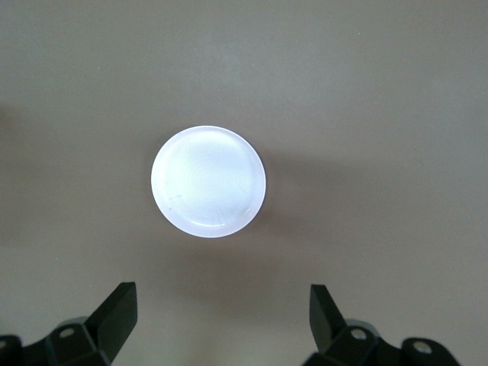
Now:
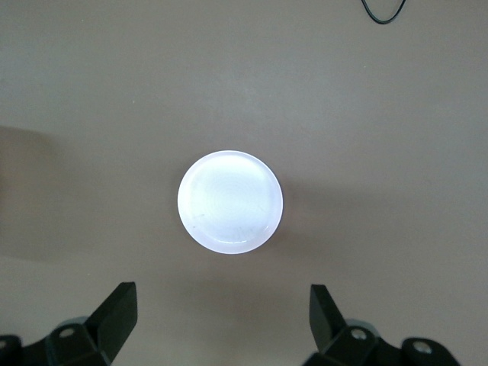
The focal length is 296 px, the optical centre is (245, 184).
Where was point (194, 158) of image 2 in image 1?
[168, 134]
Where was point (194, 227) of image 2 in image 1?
[169, 209]
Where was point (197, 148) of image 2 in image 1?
[171, 122]
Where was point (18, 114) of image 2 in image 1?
out of view
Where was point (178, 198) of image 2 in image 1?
[152, 178]
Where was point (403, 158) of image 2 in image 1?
[395, 137]
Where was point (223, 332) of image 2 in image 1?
[202, 316]
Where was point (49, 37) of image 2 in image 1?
out of view
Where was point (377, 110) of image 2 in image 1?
[370, 83]
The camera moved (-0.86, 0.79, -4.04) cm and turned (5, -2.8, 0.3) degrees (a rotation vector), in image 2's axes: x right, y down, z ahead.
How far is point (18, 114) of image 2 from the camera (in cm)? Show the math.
Same point in image 1: out of view, so can't triangulate
Depth ≈ 54.4 cm
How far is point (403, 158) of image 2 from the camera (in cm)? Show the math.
Same point in image 1: (395, 137)
Lens distortion: small
Corrected for the turn = (395, 137) rotated by (-5, 2.8, -0.3) degrees = (412, 161)
Parallax in x = 412 - 403 = 9 px, too small to triangulate
Depth ≈ 50.0 cm
